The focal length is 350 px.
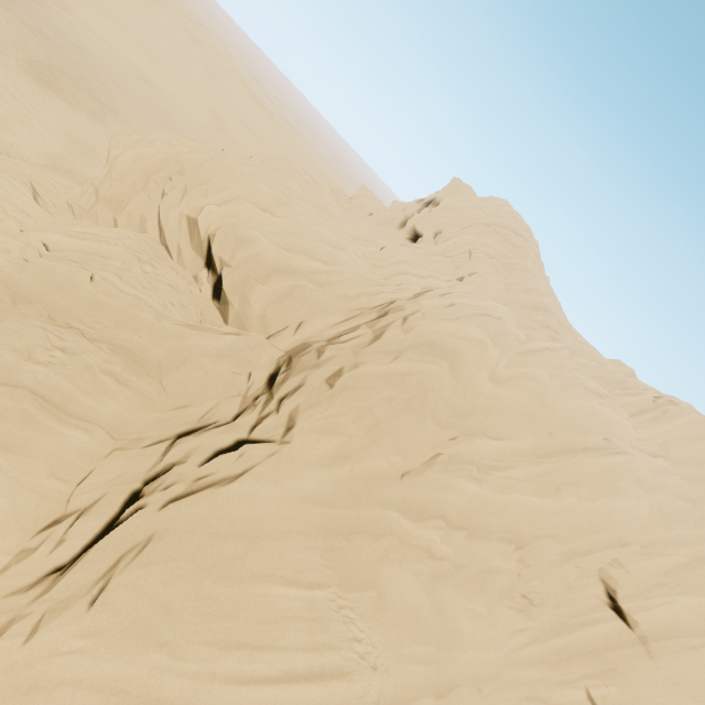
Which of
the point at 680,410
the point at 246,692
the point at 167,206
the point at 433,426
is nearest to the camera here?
the point at 246,692

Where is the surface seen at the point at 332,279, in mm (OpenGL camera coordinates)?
(-825, 2966, -14273)

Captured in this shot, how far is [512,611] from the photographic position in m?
12.3

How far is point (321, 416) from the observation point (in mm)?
9617

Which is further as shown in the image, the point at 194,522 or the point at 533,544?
the point at 533,544

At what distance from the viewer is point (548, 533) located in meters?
12.2

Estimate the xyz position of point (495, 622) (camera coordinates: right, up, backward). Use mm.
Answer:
(4654, -8823, -11500)

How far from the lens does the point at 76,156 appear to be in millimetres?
36125

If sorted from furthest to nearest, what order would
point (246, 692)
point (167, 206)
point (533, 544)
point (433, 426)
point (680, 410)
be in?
point (680, 410)
point (167, 206)
point (533, 544)
point (433, 426)
point (246, 692)

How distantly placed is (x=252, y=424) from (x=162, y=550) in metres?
4.10

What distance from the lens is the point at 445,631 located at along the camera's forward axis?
9.96 m

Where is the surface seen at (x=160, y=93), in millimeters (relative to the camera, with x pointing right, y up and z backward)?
(-39467, 53263, -72375)

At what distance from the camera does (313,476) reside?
9500 millimetres

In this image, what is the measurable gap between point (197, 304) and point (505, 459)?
555 inches

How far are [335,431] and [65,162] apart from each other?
140 feet

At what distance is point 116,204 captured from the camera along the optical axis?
60.3ft

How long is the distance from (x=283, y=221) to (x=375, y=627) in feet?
46.7

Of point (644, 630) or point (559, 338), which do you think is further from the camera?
point (559, 338)

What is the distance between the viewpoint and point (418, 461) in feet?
36.2

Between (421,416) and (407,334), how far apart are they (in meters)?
2.61

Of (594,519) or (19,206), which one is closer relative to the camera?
(594,519)

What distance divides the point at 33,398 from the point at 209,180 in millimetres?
10384

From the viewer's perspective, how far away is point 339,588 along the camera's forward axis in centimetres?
897
